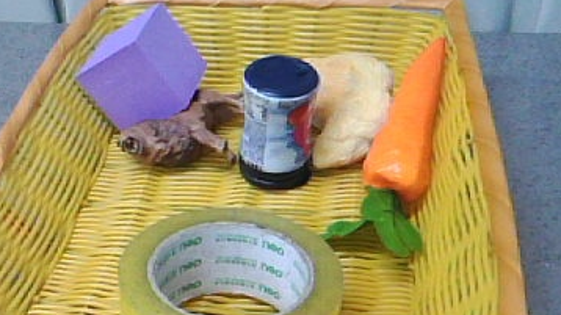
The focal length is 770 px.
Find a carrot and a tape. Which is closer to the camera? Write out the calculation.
Carrot: pixel (398, 163), depth ≈ 46.8 cm
Tape: pixel (206, 251), depth ≈ 41.9 cm
Compare the depths: 41.9 < 46.8
Closer: tape
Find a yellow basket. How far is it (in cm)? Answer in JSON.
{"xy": [3, 298], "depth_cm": 42.3}
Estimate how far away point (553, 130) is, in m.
0.581
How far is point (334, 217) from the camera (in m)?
0.496
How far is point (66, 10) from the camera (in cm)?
78.6
